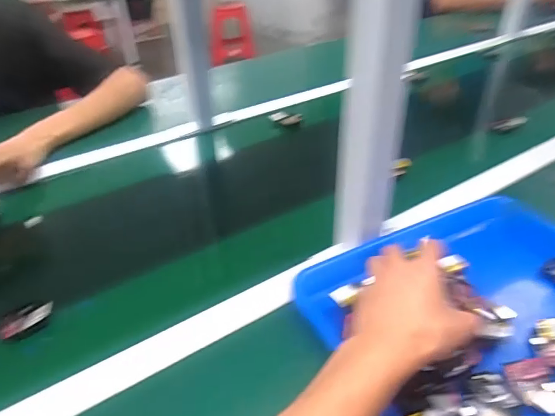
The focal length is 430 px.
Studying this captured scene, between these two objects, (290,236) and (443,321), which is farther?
(290,236)

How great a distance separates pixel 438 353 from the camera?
293mm

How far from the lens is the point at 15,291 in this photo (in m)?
1.038

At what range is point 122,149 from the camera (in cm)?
76.5

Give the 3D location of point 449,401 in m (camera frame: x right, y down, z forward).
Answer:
(0.140, 0.157, 0.351)

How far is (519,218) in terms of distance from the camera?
1.795ft

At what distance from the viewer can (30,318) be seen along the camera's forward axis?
17.43 inches

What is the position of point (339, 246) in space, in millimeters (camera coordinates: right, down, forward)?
(74, 45, 511)

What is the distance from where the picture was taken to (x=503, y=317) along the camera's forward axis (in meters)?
0.414

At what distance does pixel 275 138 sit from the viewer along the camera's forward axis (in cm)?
84.9

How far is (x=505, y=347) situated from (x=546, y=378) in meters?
0.038

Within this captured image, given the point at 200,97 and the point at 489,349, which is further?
the point at 200,97

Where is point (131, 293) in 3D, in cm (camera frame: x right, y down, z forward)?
(-17.2, 10.1, 50.9)

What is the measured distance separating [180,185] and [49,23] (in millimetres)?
486

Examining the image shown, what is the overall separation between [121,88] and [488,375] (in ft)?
2.543

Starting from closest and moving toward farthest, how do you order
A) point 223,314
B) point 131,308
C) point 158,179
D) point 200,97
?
1. point 223,314
2. point 131,308
3. point 200,97
4. point 158,179

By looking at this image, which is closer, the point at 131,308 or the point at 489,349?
the point at 489,349

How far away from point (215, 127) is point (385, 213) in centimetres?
44.5

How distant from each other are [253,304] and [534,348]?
274 mm

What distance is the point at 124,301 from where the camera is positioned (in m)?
0.502

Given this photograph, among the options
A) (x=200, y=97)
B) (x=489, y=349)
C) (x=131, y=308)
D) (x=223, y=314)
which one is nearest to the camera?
(x=489, y=349)

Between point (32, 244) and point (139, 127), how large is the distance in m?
0.388

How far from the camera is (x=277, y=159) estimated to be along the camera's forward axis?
0.865 metres
